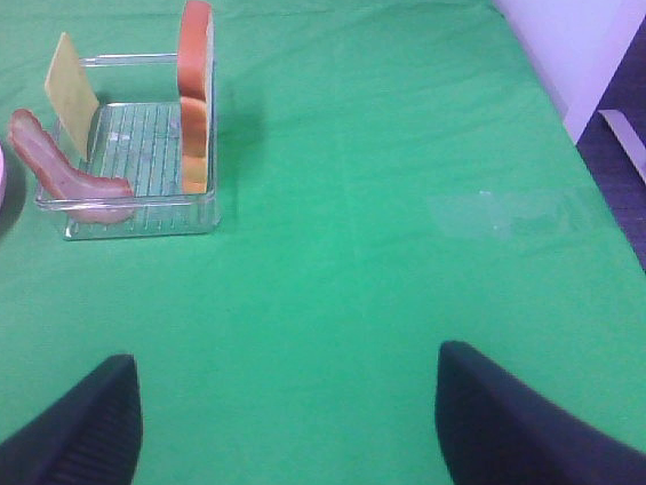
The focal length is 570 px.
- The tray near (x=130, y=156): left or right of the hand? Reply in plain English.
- Looks like left.
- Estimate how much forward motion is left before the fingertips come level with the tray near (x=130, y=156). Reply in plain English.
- That'd be 41.1 cm.
